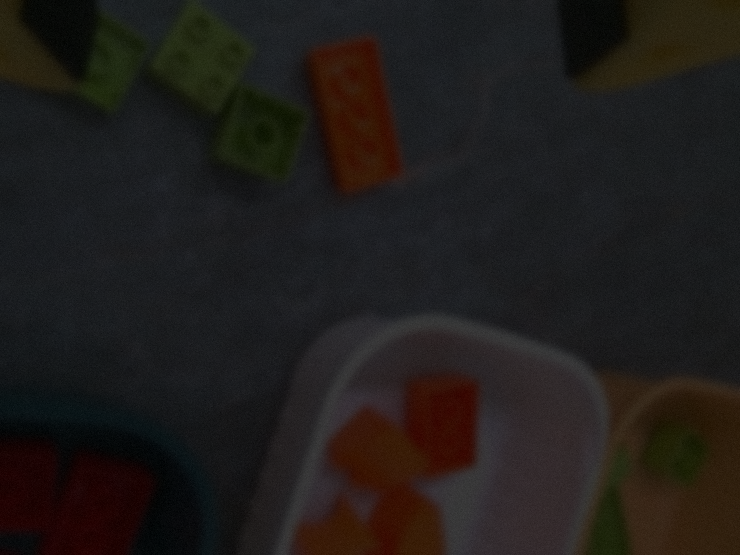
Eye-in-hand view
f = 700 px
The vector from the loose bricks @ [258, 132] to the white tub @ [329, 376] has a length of 4.2 in.
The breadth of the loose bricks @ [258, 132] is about 1.3 in.
